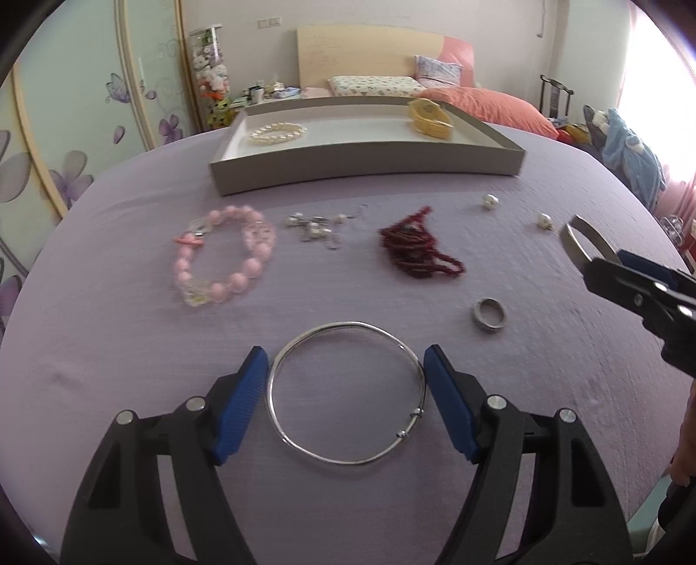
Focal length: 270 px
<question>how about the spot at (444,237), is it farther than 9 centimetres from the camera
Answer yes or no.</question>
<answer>yes</answer>
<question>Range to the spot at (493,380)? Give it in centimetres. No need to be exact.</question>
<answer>12 centimetres</answer>
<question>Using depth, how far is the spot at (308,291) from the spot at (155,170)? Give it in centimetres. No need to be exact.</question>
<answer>32 centimetres</answer>
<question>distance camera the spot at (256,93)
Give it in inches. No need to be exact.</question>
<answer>58 inches</answer>
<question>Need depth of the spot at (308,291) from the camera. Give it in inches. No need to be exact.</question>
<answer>6 inches</answer>
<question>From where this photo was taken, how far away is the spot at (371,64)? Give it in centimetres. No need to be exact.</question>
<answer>155 centimetres</answer>
